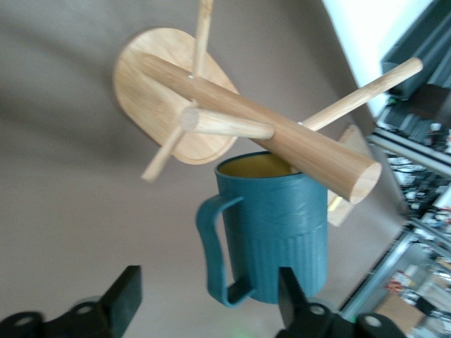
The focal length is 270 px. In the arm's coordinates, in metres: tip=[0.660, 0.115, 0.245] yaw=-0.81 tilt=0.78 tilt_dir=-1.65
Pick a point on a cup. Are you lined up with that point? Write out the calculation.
Cup: at (273, 208)
Going straight down, the gripper lands at: (105, 124)
Gap right in the picture: about 0.047 m
Gap up in the picture: about 0.029 m, after correcting for the viewing angle (in raw pixels, the point is below the landing spot)
Picture right, in the arm's axes = (cos(yaw), sin(yaw)) = (cos(-0.81), sin(-0.81)) = (0.689, -0.724)
Picture up, in the arm's axes = (-sin(yaw), cos(yaw)) = (0.724, 0.689)
Move = gap right * picture right + gap up * picture up = 0.047 * (0.689, -0.724) + 0.029 * (0.724, 0.689) = (0.053, -0.014) m
New position = tip + move = (0.660, 0.115) + (0.053, -0.014) = (0.713, 0.101) m
Distance to move = sqrt(0.053^2 + (-0.014)^2) = 0.055 m
Lined up (within 0.02 m)? 0.055 >= 0.02, so no
